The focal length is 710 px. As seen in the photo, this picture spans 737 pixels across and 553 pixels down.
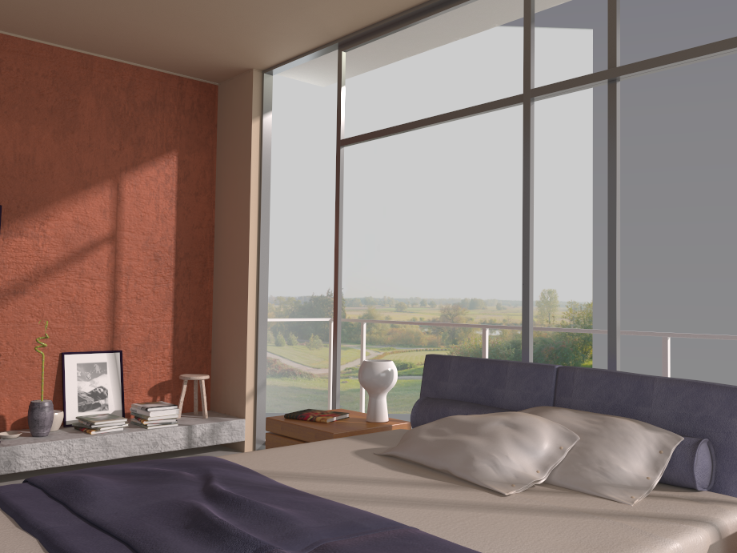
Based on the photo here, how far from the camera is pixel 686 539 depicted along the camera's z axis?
2.07m

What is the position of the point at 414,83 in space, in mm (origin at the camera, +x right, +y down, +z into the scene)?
(1517, -6293, 23078)

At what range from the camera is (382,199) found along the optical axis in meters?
22.9

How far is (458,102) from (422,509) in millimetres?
21946

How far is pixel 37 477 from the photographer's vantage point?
8.45ft

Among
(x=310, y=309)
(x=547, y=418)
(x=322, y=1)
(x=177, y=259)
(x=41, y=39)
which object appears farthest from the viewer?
(x=310, y=309)

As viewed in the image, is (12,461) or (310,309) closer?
(12,461)

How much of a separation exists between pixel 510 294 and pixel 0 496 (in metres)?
21.4

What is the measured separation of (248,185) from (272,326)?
1708 centimetres

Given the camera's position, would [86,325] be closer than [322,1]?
No

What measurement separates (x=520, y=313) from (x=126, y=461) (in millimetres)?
18747

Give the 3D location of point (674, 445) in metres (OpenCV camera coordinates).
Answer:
(1.12, 0.62, 2.59)

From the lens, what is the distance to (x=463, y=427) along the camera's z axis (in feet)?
9.51

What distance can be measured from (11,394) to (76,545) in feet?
12.4

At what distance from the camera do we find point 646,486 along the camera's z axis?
2477 millimetres

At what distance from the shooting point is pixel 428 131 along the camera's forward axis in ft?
75.6

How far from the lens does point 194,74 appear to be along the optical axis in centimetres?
609

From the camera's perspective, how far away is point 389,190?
22.9 m

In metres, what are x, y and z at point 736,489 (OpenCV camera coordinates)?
(1.34, 0.78, 2.58)

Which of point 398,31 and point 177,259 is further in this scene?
point 177,259

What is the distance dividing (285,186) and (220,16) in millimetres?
18128

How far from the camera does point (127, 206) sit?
577 centimetres

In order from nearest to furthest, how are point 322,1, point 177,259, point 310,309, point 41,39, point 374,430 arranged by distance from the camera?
1. point 374,430
2. point 322,1
3. point 41,39
4. point 177,259
5. point 310,309
